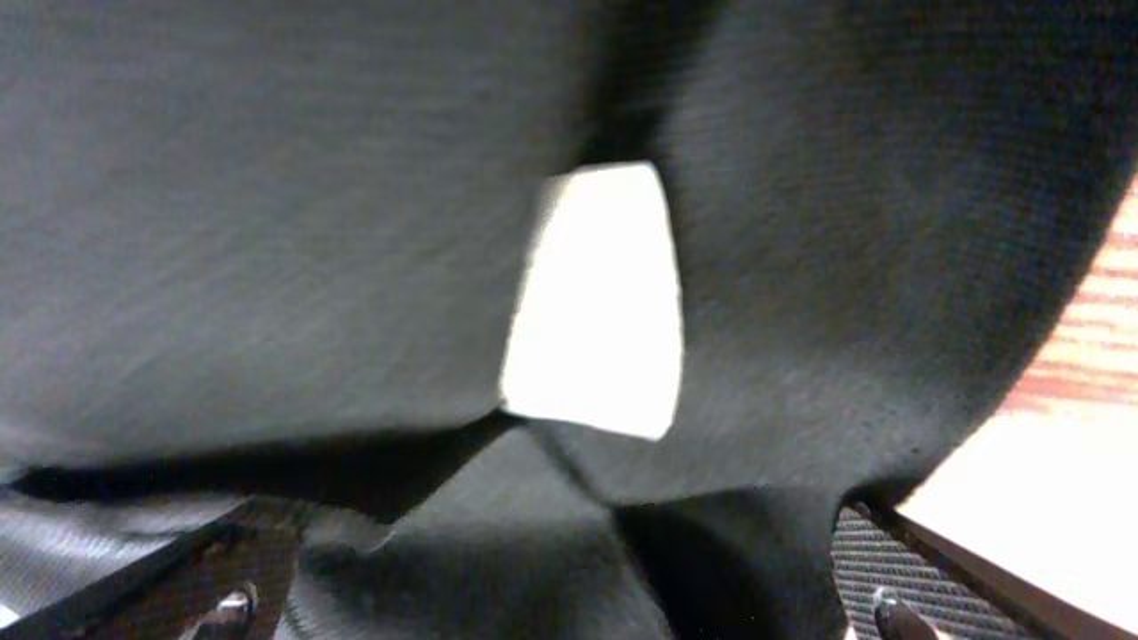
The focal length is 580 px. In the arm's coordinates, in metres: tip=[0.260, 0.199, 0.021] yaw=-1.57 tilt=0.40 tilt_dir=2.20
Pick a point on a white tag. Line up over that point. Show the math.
White tag: at (594, 352)
Going straight down, the gripper lands at: (598, 437)
Gap right in the image ≈ -0.002 m
Gap up in the image ≈ 0.019 m
Image right, in the arm's axes = (cos(yaw), sin(yaw)) = (cos(-1.57), sin(-1.57)) = (0.001, -1.000)
Image up, in the arm's axes = (-sin(yaw), cos(yaw)) = (1.000, 0.001)
Move = gap right × image right + gap up × image up = -0.002 × (0.001, -1.000) + 0.019 × (1.000, 0.001) = (0.019, 0.002) m
New position = tip + move = (0.260, 0.199) + (0.019, 0.002) = (0.279, 0.201) m
Distance to move = √(0.019² + 0.002²) = 0.019 m
Lined up already (within 0.02 m)? 0.019 < 0.02, so yes
